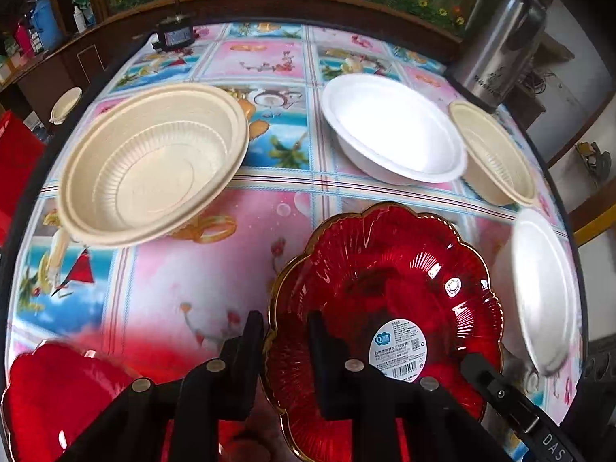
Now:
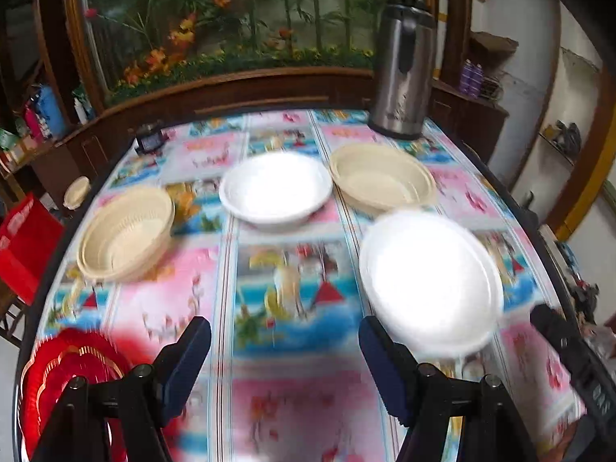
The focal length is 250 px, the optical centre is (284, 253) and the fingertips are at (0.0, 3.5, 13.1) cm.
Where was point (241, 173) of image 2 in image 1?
[344, 91]
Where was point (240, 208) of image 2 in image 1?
[353, 139]
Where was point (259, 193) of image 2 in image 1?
[371, 124]
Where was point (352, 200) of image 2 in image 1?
[475, 173]
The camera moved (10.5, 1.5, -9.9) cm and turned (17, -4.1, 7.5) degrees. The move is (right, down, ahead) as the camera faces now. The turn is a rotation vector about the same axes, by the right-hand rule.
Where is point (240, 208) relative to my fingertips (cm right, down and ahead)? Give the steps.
Match in image 1: (353, 139)
Lens distortion: noticeable, but triangulation still works here
Corrected for the turn = (353, 139) rotated by (-17, 4.1, -7.5) degrees = (356, 210)
Parallax in x = 356 - 240 = 116 px
Pixels from centre = 356 - 284 = 72 px
Depth = (focal length * move right - pixels from centre * move ahead) / parallax = (250 * 10.5 - 72 * (-9.9)) / 116 = (2625 - (-712.8)) / 116 = 3337.8 / 116 = 28.8 cm
Right of the camera = (x - centre x) * depth / focal length = (240 - 284) * 28.8 / 250 = -5.1 cm
Down from the camera = (y - centre y) * depth / focal length = (208 - 253) * 28.8 / 250 = -5.2 cm
Offset = (right, down, depth) - fingertips = (-5.1, -5.2, 28.8) - (0.0, 3.5, 13.1) = (-5.1, -8.7, 15.7) cm
Would the fingertips close on that exact spot? no
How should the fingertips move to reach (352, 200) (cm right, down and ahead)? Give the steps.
Match in image 1: (475, 173)
Lens distortion: too large to triangulate
Estimated depth ~ 28.9 cm
Right of the camera ~ 8.3 cm
Down from the camera ~ -6.3 cm
Offset = (right, down, depth) - fingertips = (8.3, -6.3, 28.9) - (0.0, 3.5, 13.1) = (8.3, -9.8, 15.8) cm
Would the fingertips close on that exact spot? no
